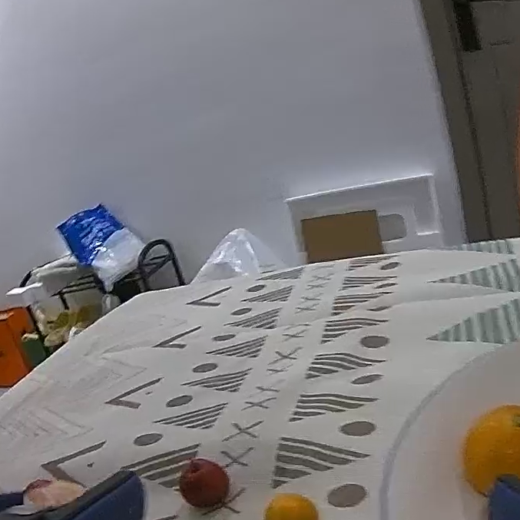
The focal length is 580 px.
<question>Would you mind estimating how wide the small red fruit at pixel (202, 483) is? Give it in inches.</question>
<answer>The width of the small red fruit at pixel (202, 483) is 1.0 inches.</answer>
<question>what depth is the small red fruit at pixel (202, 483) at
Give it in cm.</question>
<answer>In this image, the depth of the small red fruit at pixel (202, 483) is roughly 27.8 centimetres.</answer>
